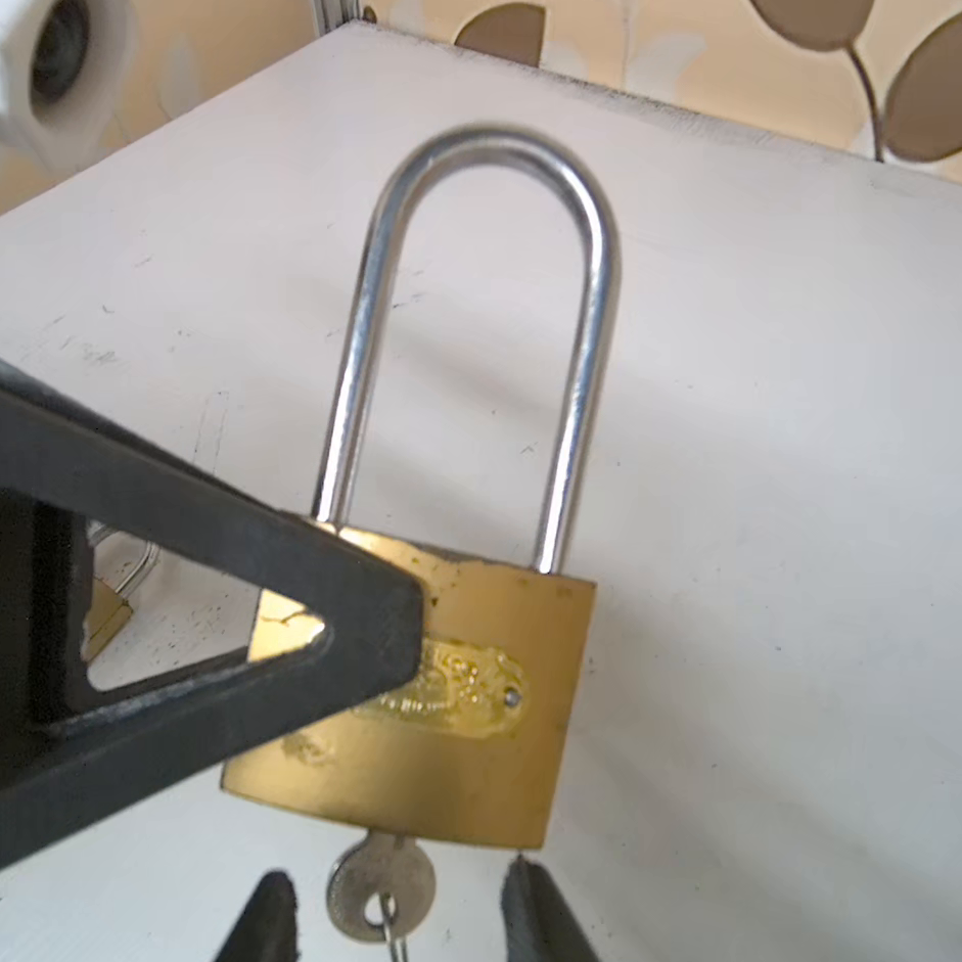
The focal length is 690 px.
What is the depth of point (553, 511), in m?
0.12
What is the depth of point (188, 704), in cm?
10.1
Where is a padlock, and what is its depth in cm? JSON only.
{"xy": [441, 759], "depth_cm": 11.5}
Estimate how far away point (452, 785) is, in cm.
11.6
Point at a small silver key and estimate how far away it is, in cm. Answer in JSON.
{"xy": [379, 878], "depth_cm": 12.1}
